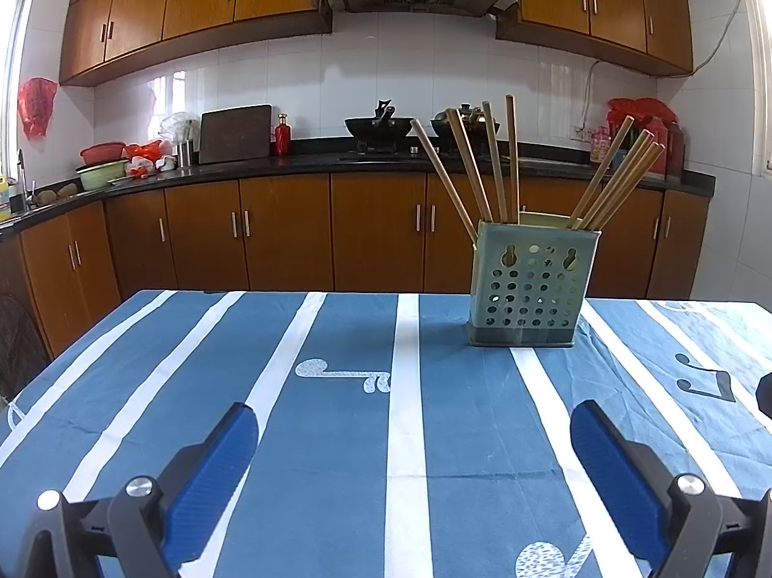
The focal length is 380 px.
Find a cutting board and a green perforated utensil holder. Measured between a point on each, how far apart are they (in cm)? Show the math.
Cutting board: at (233, 134), depth ≈ 170.4 cm
Green perforated utensil holder: at (532, 271), depth ≈ 38.6 cm
Offset across the image ≈ 138.7 cm
Depth offset = 170.4 − 38.6 = 131.8 cm
Straight-line distance = √(offset across the image² + depth offset²) = √(138.7² + 131.8²) = 191.3 cm
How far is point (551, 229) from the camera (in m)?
0.362
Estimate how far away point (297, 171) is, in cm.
136.4
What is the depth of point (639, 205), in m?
1.525
